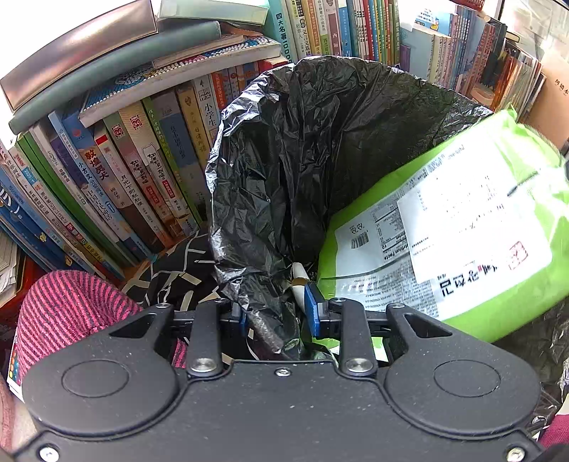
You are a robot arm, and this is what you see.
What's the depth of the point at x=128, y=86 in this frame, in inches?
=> I'd say 7 inches.
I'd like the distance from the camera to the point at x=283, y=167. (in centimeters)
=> Close to 19 centimeters.
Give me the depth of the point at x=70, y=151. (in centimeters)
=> 18 centimeters from the camera.
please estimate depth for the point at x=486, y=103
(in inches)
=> Somewhere near 16 inches.
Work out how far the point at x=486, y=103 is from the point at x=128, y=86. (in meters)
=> Best guess: 0.63 meters.
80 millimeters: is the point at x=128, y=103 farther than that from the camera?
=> yep
